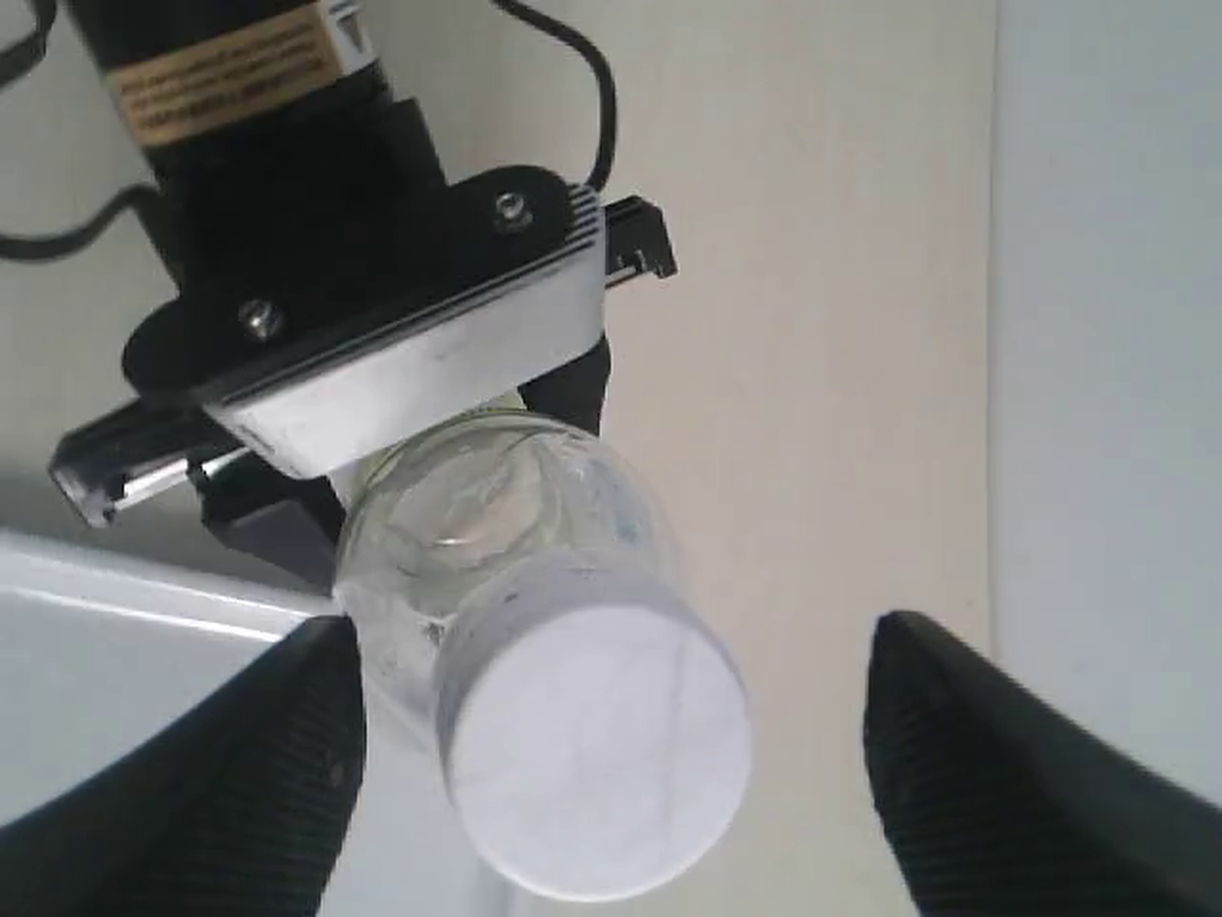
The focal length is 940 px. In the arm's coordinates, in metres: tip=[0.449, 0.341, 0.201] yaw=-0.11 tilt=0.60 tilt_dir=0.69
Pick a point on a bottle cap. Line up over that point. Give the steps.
Bottle cap: at (592, 755)
Where the gripper would land: (620, 685)
Gap right in the picture: about -0.004 m
Gap up in the picture: about -0.008 m
Picture right, in the arm's axes = (cos(yaw), sin(yaw)) = (cos(-0.11), sin(-0.11)) = (0.994, -0.110)
Picture up, in the arm's axes = (-sin(yaw), cos(yaw)) = (0.110, 0.994)
Move = gap right * picture right + gap up * picture up = -0.004 * (0.994, -0.110) + (-0.008) * (0.110, 0.994) = (-0.005, -0.008) m
New position = tip + move = (0.449, 0.341) + (-0.005, -0.008) = (0.444, 0.333) m
Distance to move = sqrt((-0.005)^2 + (-0.008)^2) = 0.009 m
Lined up before the move (within 0.02 m)? 0.009 < 0.02, so yes
